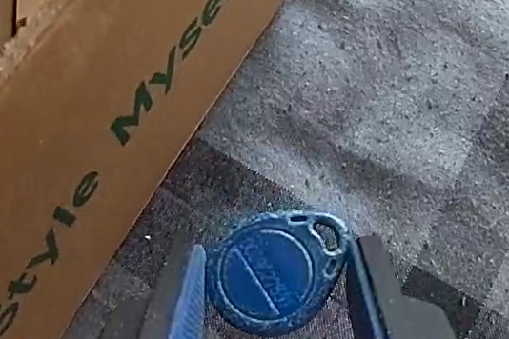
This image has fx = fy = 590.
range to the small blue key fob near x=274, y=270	5 in
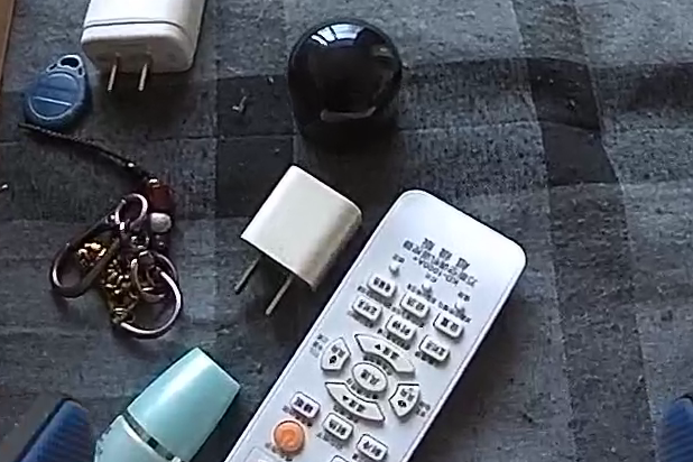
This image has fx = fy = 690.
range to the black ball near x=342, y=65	8 in
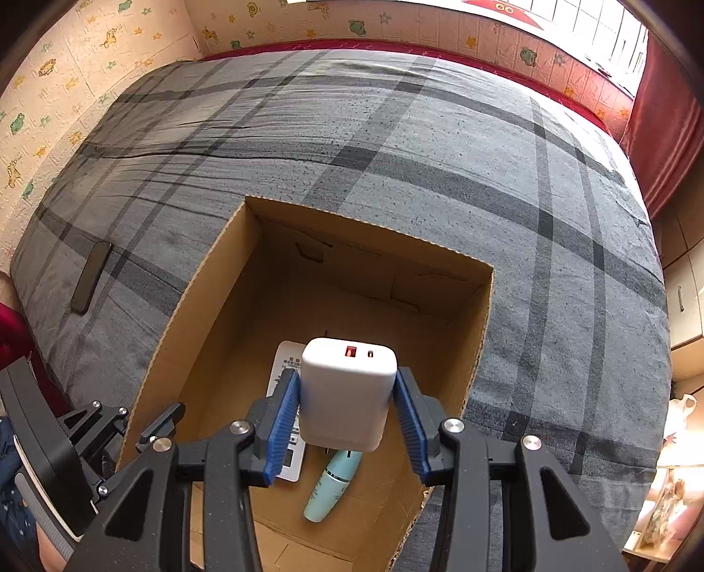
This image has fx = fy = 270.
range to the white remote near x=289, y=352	10 in
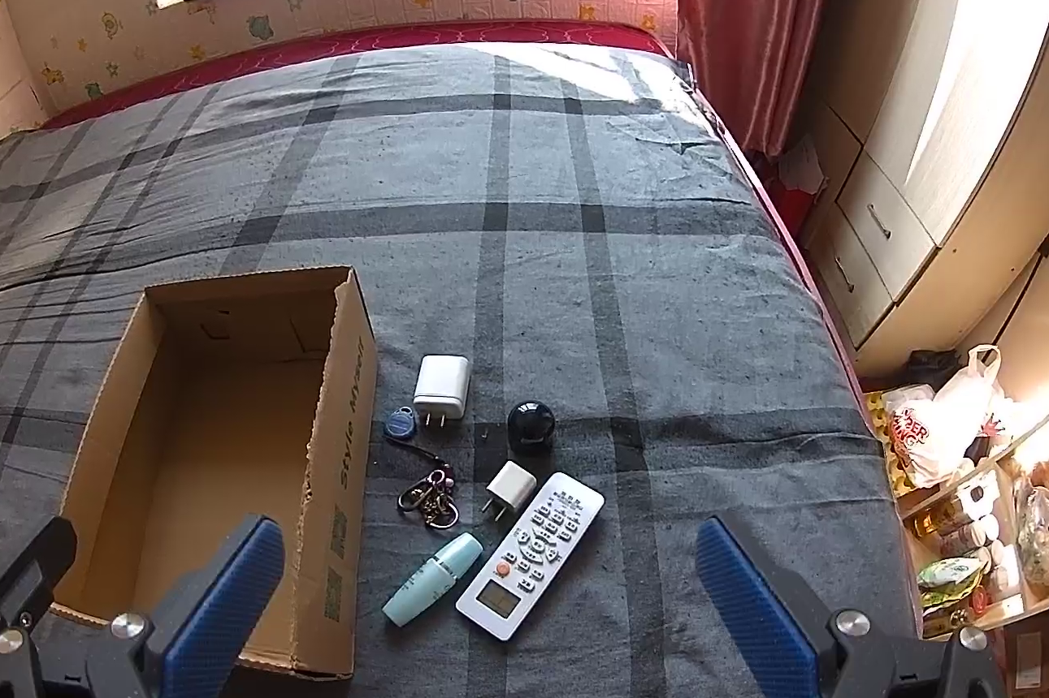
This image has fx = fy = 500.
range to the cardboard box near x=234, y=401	17 in
